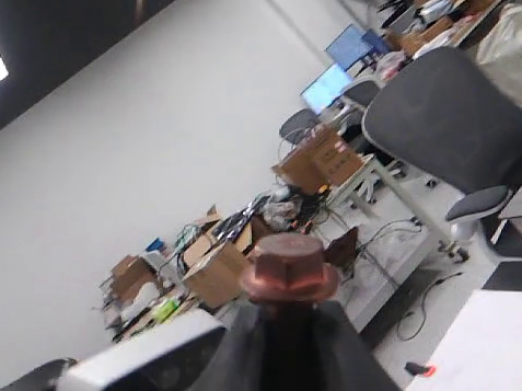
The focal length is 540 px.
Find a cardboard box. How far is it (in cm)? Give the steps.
Position in the image: (211, 278)
Edges: (199, 297), (242, 254)
Span in the image = √((242 - 199)² + (297 - 254)²) = 61 px
True span ≈ 22.0 cm
Distance from the camera = focal length · true span / span in the image = 540 · 22.0 / 61 = 194.8 cm
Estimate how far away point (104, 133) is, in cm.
331.9
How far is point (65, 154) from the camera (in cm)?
322.5
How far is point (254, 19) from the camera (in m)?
3.717
